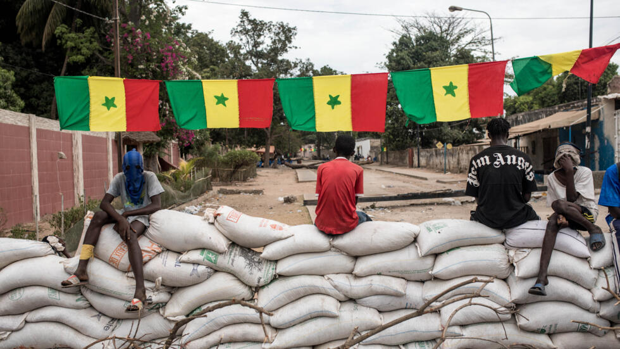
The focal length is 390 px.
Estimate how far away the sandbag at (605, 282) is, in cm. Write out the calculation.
Endpoints: (604, 269), (604, 300)
Real size ≈ 22.3 cm
Size in pixels = 300 - 269 = 31 px
Distance from the camera = focal length × real size / size in pixels = 390 × 22.3 / 31 = 280.5 cm
